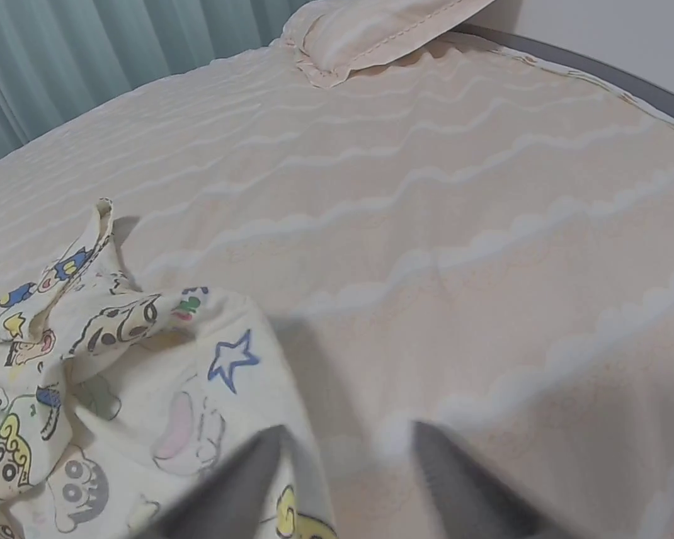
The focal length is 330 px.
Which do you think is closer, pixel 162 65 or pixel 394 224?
pixel 394 224

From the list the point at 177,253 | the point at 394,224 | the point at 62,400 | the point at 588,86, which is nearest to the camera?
the point at 62,400

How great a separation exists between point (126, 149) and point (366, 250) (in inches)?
18.28

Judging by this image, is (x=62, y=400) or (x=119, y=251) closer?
(x=62, y=400)

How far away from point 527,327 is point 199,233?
0.723 ft

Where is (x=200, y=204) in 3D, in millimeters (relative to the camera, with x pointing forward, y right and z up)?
(264, -116, 55)

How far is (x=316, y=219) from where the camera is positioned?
0.220 metres

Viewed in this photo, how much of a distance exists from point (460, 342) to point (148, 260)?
21.7 cm

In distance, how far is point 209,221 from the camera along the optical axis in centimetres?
24.1

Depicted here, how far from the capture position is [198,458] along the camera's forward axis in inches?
3.86

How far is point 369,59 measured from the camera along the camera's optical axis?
17.58 inches

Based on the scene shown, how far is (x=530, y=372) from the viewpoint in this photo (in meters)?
0.122

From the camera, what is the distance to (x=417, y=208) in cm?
20.7

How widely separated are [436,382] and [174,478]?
4.42 inches

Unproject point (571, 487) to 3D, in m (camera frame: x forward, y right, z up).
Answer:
(0.089, 0.084, -0.079)

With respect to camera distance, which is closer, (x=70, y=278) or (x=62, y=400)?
(x=62, y=400)

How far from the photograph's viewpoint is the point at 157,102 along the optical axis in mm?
648

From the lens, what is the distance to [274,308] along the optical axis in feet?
0.565

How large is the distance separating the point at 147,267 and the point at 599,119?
0.440 metres

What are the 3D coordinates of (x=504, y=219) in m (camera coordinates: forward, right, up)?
(0.185, 0.102, 0.030)

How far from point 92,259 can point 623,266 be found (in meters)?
0.371

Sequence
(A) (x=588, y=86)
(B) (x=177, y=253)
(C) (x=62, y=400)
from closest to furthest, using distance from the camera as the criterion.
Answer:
(C) (x=62, y=400), (B) (x=177, y=253), (A) (x=588, y=86)

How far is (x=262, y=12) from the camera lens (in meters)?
1.102
